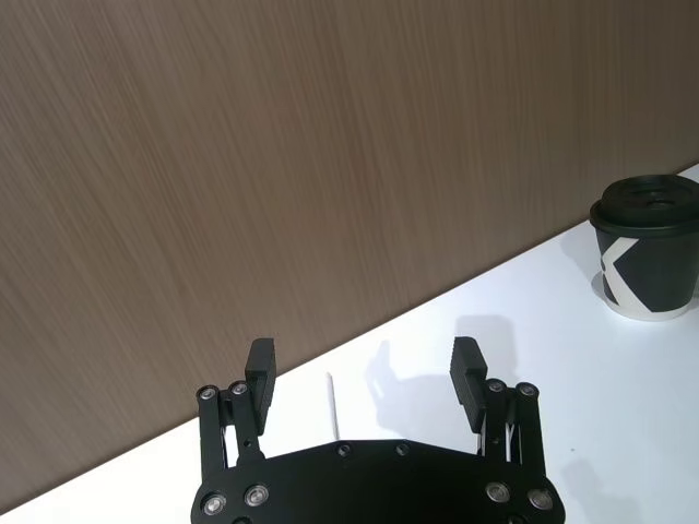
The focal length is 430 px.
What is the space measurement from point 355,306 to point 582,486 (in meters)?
0.253

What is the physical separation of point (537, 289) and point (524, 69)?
0.778 feet

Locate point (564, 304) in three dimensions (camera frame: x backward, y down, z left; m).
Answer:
(-0.429, 0.040, -0.216)

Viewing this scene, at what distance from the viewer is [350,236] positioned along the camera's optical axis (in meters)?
0.428

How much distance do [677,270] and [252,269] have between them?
355mm

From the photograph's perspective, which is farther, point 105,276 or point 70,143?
point 105,276

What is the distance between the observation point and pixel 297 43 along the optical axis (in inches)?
13.82

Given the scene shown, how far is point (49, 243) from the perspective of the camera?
0.319 metres

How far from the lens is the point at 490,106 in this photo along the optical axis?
453 millimetres

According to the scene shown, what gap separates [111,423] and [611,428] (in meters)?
0.404

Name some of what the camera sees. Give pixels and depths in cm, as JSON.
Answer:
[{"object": "upright black cup", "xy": [646, 263], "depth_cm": 34.4}]

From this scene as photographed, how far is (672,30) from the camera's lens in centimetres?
53.5

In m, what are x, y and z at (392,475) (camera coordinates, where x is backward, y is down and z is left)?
(-0.119, 0.059, -0.012)

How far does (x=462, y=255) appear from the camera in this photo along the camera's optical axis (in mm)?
500

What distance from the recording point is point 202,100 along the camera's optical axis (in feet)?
1.096

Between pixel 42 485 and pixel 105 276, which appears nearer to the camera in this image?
pixel 105 276

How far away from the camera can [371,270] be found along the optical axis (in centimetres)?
45.1

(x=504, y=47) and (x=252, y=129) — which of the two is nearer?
(x=252, y=129)
